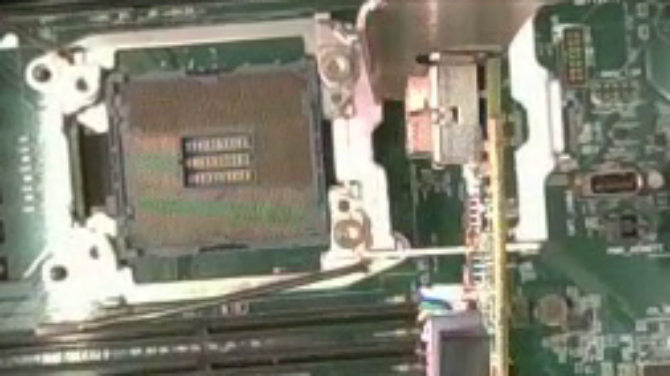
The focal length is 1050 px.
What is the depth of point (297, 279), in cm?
29.3
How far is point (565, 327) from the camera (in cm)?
29.7
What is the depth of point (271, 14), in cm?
29.0
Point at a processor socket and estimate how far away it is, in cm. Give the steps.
Position in the image: (197, 152)
Edge pixels: (108, 169), (322, 154)
Apparent size = √((322 − 108)² + (169 − 154)²) = 215 px
Real size ≈ 6.0 cm
Distance from the camera = focal length × real size / apparent size = 1050 × 6.0 / 215 = 29.3 cm
